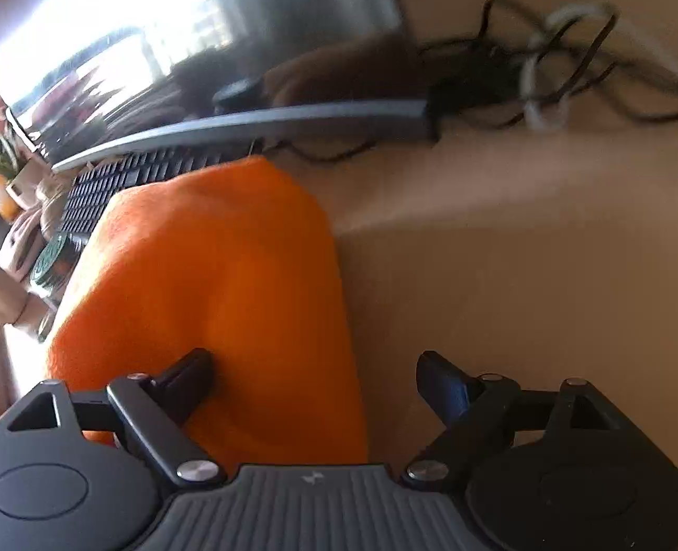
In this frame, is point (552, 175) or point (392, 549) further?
point (552, 175)

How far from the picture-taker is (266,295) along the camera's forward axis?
0.133 m

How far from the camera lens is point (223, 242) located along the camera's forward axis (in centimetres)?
13.9

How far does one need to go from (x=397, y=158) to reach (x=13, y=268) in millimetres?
648

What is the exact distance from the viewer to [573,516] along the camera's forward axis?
0.138 ft

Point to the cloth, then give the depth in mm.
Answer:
(214, 287), 134 mm

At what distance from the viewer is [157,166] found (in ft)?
1.067

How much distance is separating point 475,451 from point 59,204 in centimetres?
66.3

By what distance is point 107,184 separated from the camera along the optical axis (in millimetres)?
385

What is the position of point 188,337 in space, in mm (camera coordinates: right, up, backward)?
(-51, -22, -126)

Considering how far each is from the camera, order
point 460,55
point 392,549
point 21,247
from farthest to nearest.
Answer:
point 21,247
point 460,55
point 392,549

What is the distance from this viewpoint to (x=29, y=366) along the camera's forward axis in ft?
1.071

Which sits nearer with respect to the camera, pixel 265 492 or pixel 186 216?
pixel 265 492

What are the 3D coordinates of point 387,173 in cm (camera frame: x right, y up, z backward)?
(3.7, 7.6, -28.6)

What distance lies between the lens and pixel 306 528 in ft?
0.151

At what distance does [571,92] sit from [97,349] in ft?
1.120

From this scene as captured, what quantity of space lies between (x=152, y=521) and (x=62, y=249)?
316 millimetres

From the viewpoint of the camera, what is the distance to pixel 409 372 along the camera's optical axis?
190 millimetres
